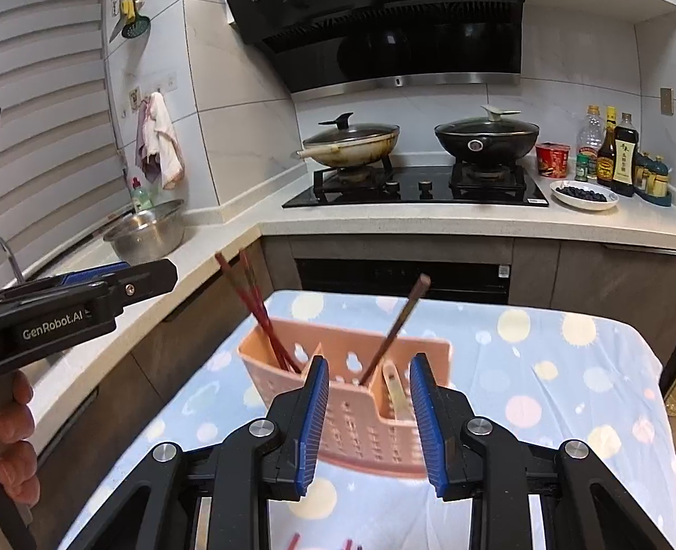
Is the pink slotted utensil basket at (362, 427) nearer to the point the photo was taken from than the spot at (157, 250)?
yes
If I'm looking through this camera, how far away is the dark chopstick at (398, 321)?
25.7 cm
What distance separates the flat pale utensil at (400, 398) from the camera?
29.0 cm
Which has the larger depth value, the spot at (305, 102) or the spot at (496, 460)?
the spot at (305, 102)
